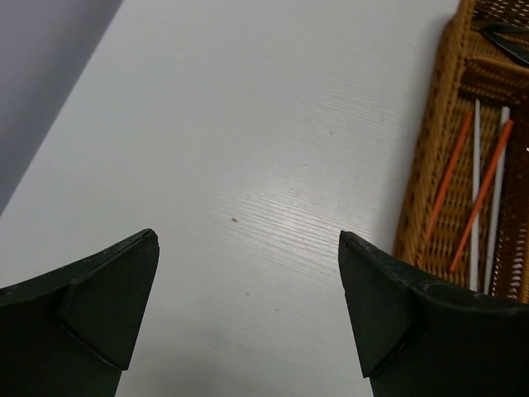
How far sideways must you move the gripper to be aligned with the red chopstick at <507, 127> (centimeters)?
Approximately 28.5 centimeters to the right.
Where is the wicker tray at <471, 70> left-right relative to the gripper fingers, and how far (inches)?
Close to 9.3 inches to the right.
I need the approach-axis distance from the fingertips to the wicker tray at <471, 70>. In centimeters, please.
Close to 25.1 centimeters.
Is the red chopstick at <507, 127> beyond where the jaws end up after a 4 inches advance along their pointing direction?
yes
